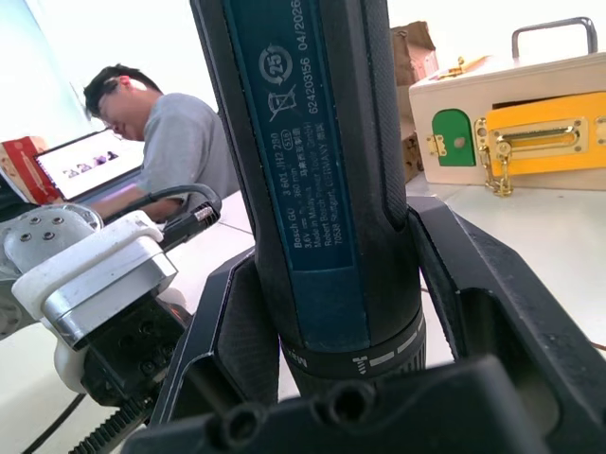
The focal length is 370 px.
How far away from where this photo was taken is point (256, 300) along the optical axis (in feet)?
0.270

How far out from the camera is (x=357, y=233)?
0.068m

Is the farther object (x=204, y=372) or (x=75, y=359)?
(x=75, y=359)

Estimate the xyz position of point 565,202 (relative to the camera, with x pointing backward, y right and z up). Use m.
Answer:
(-0.367, 0.259, 0.020)

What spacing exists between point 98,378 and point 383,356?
0.389ft

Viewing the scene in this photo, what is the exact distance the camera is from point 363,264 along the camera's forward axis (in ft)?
0.231

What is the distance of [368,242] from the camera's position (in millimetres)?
69

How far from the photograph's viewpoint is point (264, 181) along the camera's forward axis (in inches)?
2.63

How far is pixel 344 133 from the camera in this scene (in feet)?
0.204

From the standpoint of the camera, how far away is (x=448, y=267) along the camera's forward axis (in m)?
0.060

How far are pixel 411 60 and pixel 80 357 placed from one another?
57.0 centimetres

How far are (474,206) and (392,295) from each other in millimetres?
378

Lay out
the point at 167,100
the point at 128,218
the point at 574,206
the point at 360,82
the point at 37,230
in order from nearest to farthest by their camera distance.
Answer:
the point at 360,82 → the point at 128,218 → the point at 37,230 → the point at 574,206 → the point at 167,100

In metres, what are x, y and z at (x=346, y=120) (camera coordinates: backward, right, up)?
(-0.062, 0.007, 0.017)

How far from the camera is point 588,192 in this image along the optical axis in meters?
0.364

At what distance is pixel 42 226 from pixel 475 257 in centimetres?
20.1

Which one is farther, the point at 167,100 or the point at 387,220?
the point at 167,100

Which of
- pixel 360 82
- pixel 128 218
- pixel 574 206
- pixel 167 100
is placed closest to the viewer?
pixel 360 82

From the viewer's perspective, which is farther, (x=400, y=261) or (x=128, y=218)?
(x=128, y=218)

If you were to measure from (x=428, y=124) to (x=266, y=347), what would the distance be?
0.423 meters

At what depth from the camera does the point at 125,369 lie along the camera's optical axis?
0.420ft

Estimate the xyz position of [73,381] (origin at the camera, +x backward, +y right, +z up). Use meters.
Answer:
(-0.141, -0.088, -0.061)
